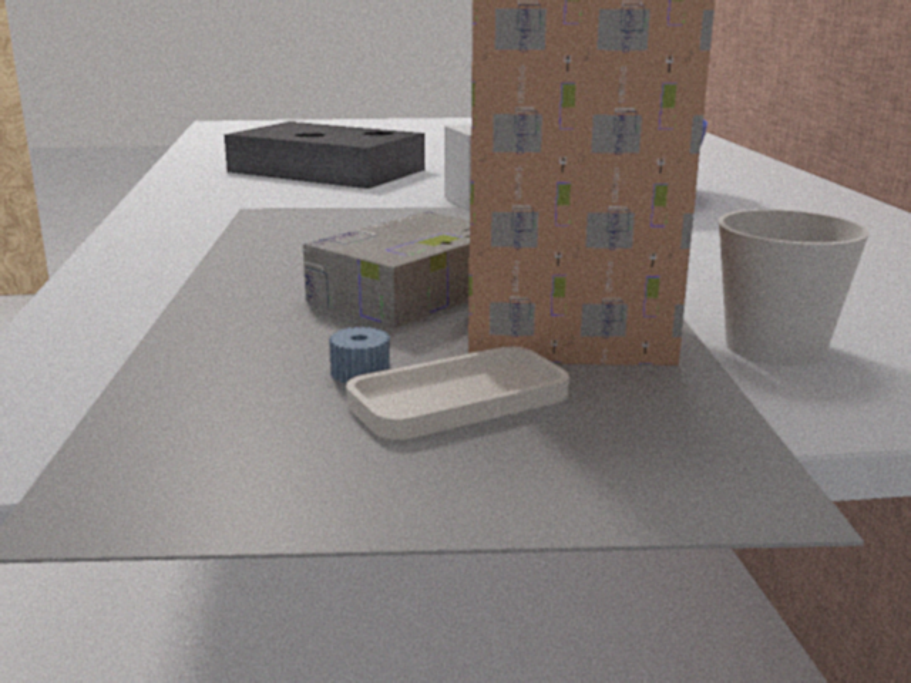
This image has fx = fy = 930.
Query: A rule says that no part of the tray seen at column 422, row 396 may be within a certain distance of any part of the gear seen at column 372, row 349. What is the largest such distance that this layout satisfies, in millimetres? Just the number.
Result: 12
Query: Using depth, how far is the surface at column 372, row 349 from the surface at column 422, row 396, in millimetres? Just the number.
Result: 44
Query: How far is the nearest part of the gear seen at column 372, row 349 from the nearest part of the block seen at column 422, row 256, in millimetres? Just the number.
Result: 60
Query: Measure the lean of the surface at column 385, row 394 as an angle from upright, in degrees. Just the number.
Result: 89
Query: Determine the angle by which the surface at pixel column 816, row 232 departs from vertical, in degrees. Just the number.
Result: 10
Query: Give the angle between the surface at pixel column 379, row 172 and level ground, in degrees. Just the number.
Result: 90
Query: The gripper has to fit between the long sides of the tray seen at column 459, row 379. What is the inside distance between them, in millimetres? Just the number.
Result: 54
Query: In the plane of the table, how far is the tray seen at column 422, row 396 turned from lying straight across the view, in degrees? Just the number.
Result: 29
